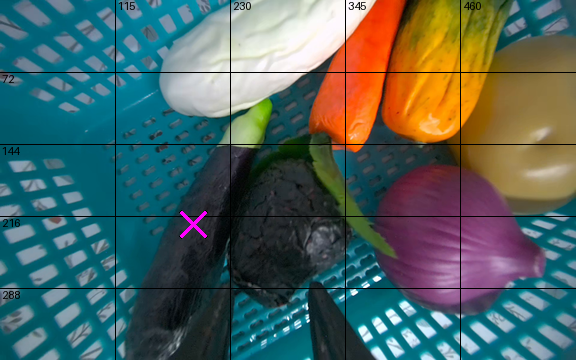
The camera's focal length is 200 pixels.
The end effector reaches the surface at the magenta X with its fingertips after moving 3.7 centimeters left, 2.5 centimeters up and 1.7 centimeters forward.
